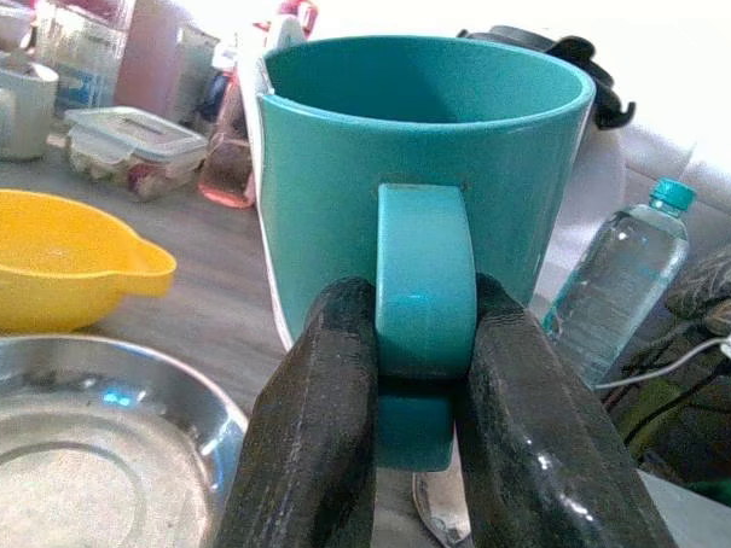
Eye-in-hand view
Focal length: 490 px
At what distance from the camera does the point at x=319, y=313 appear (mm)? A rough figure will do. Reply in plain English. The depth of the point at x=319, y=313 is 77 millimeters.
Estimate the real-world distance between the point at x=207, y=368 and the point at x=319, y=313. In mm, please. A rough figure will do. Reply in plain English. The direct distance between the point at x=207, y=368 and the point at x=319, y=313 works out to 260 millimeters.
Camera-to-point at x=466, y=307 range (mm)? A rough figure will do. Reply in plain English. The range from the camera to the point at x=466, y=307 is 71 millimeters.
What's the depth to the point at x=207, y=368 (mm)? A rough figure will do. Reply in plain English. From the viewpoint of this photo, the point at x=207, y=368 is 313 millimeters away.
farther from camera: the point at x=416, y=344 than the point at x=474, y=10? No.
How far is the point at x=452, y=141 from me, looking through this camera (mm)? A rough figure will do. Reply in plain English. The distance between the lens and the point at x=452, y=141 is 85 millimeters.
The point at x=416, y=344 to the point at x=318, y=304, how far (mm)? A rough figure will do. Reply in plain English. The Euclidean distance from the point at x=416, y=344 to the point at x=318, y=304 measures 19 millimeters.
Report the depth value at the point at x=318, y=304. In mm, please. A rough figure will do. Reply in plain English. The point at x=318, y=304 is at a depth of 81 millimeters.
